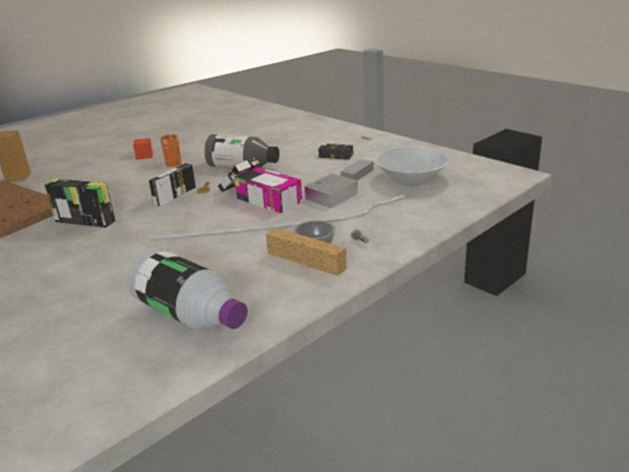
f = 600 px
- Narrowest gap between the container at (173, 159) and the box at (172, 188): 108 mm
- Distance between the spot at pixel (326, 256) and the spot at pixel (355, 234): 94 mm
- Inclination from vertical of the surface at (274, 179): 90 deg
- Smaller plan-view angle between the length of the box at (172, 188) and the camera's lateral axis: 58 deg
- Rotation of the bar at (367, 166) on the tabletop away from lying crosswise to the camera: 55 deg
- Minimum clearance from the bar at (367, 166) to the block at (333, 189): 28 mm
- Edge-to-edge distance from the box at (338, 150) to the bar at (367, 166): 45 mm
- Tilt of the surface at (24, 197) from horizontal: 1 deg
